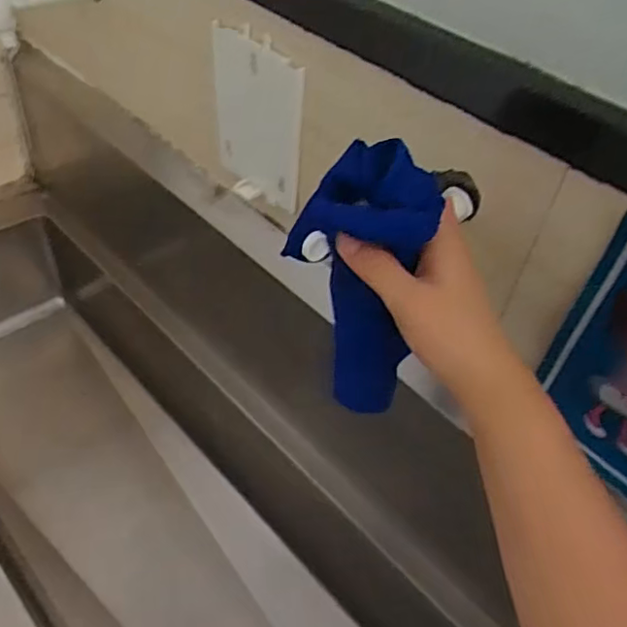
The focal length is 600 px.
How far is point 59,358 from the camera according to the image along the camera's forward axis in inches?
40.30

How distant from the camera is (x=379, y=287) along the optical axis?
0.33 metres

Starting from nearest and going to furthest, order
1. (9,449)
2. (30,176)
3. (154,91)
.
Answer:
(154,91)
(9,449)
(30,176)

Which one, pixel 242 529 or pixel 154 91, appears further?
pixel 242 529

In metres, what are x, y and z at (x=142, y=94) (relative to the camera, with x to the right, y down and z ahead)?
(-0.201, -0.256, 0.703)

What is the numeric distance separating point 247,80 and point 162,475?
0.62m

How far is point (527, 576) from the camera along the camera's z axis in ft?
1.05

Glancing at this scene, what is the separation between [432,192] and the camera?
32.9cm

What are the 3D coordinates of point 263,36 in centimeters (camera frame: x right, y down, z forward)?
(-4.1, -22.6, 49.0)

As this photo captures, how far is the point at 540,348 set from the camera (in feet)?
1.43

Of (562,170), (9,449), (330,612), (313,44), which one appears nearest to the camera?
(562,170)

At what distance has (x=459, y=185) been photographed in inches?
16.42

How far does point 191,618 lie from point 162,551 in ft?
0.32

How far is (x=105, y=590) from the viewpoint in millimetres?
824

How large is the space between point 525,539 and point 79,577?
0.69 meters

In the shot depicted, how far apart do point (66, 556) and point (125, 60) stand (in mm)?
661

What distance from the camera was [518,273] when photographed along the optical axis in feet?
1.39

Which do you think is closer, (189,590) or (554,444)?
(554,444)

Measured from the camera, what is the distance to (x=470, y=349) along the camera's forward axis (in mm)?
322

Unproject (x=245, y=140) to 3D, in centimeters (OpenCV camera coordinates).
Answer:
(-6.5, -16.4, 56.9)

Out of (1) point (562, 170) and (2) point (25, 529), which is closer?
(1) point (562, 170)

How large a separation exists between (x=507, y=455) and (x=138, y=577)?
68.6 centimetres

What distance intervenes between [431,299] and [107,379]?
0.80 m
